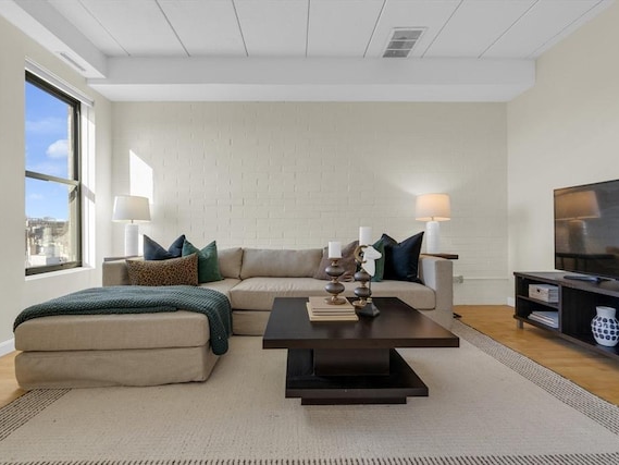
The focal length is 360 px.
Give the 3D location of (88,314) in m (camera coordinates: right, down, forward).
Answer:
(-1.30, 0.48, 2.09)

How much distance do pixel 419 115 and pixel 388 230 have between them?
139 cm

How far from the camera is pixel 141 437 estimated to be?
1533 millimetres

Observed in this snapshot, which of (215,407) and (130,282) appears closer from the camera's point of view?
(215,407)

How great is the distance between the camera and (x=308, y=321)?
196 centimetres

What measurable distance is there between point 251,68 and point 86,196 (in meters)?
2.24

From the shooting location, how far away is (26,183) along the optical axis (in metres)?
3.04

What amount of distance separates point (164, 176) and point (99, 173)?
26.6 inches

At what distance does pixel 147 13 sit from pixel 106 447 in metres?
3.13

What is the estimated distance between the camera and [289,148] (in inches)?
165

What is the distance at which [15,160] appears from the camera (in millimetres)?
2761

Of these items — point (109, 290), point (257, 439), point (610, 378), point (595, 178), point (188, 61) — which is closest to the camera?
point (257, 439)

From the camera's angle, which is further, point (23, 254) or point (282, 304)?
point (23, 254)

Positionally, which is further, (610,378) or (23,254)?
(23,254)

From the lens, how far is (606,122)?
115 inches

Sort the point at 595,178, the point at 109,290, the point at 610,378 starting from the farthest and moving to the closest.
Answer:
1. the point at 595,178
2. the point at 109,290
3. the point at 610,378

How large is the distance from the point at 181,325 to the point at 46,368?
78 cm

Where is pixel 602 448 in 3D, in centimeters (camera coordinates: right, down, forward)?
(119, 87, 148)

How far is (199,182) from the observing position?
164 inches

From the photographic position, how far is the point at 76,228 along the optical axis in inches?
148

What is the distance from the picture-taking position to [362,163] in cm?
423

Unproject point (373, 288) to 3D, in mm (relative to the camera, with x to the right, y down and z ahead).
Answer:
(538, 466, 3025)

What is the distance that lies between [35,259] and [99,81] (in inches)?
74.0
